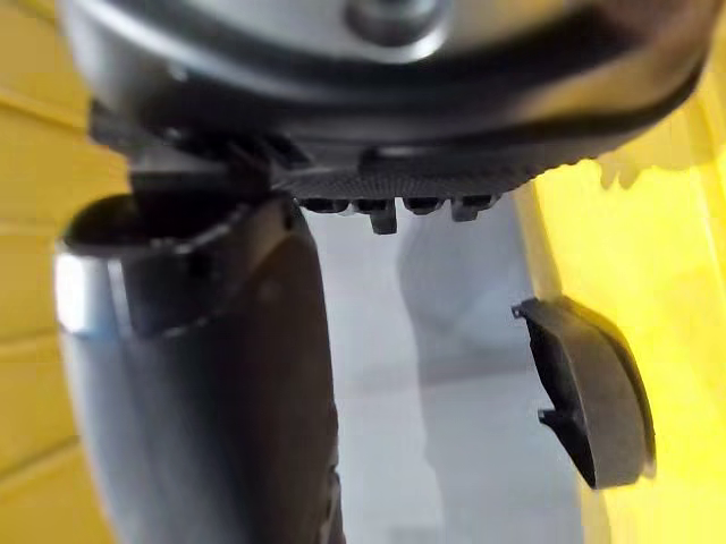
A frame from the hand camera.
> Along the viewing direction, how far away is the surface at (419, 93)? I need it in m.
roughly 0.049 m
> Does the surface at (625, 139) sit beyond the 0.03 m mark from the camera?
yes
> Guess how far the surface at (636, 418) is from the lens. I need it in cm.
roughly 19.6 cm
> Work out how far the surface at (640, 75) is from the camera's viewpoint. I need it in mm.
roughly 50 mm
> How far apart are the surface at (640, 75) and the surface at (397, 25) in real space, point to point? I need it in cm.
roughly 3.6 cm
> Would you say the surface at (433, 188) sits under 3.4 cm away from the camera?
no
